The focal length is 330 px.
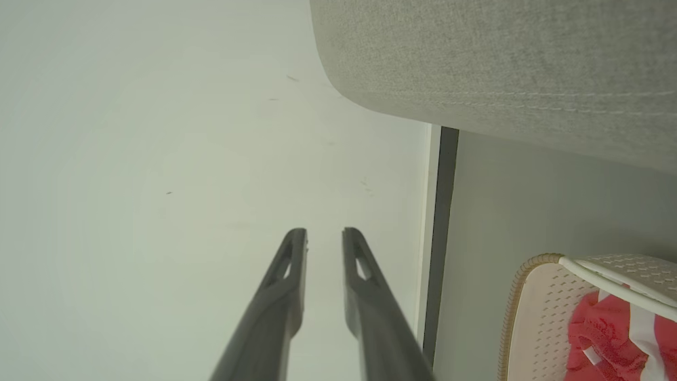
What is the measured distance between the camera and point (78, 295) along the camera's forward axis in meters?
0.633

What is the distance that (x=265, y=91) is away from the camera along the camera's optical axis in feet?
1.974

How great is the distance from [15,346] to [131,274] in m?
0.312

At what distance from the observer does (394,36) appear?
0.762 ft

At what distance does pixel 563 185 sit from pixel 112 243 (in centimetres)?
79.7

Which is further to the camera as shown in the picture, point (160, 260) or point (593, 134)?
point (160, 260)

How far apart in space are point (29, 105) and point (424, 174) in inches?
28.33

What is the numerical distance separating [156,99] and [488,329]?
788 mm

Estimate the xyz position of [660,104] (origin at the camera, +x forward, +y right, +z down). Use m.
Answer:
(0.107, 0.106, -0.029)

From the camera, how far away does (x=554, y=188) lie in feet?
1.665

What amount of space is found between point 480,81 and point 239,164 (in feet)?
1.716

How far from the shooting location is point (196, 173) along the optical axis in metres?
0.619

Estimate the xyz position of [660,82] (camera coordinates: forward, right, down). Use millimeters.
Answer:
(102, 100, -34)

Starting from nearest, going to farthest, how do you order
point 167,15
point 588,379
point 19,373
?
point 588,379 → point 167,15 → point 19,373

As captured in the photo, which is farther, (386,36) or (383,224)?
(383,224)

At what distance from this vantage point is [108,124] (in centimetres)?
56.0

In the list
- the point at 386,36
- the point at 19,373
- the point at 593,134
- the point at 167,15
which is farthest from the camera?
the point at 19,373

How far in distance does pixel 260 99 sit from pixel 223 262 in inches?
13.41

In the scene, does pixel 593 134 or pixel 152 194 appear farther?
pixel 152 194

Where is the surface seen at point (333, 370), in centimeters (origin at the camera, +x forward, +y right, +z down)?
(85.1, -1.4, 49.5)

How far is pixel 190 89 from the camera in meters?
0.575

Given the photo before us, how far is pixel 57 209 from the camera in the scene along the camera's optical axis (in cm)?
58.0

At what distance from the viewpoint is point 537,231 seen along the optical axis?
1.784ft
